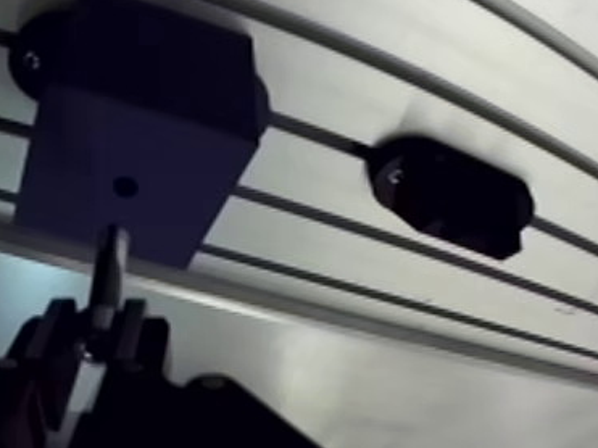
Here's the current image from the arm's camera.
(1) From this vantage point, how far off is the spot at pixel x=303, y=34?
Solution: ~25.8 cm
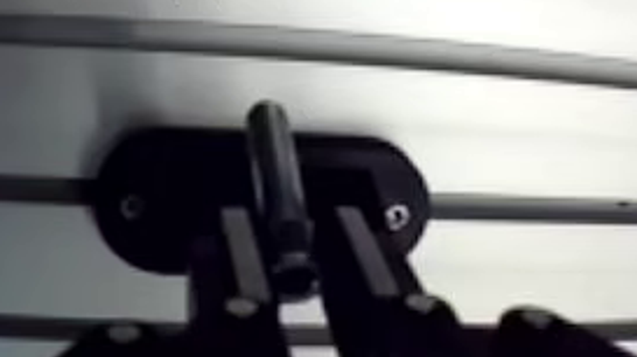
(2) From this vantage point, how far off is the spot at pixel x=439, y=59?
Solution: ~28.1 cm
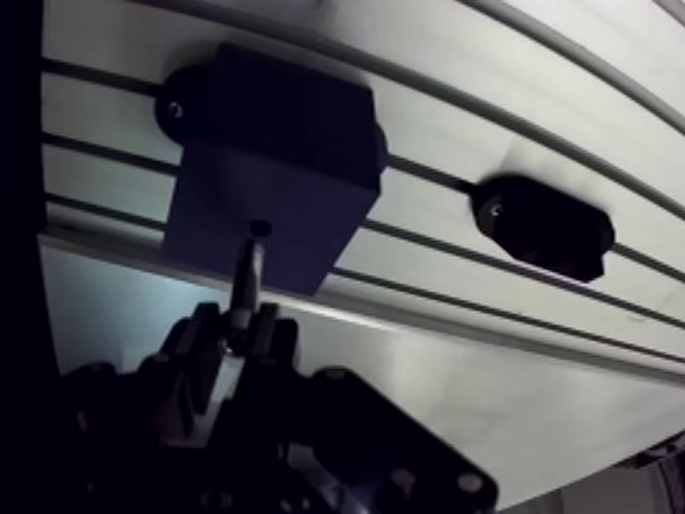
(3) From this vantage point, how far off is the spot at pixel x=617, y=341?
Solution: ~43.7 cm
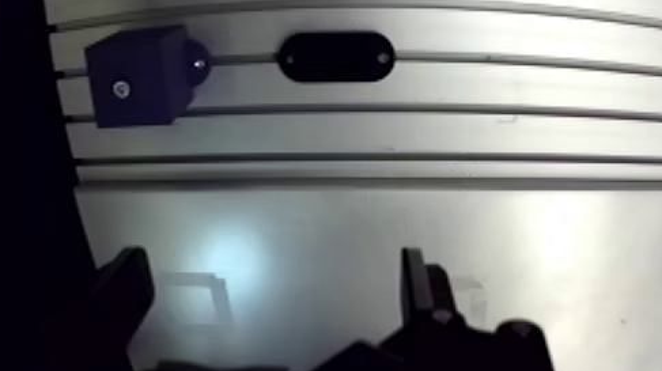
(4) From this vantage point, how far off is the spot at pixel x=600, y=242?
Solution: ~52.2 cm
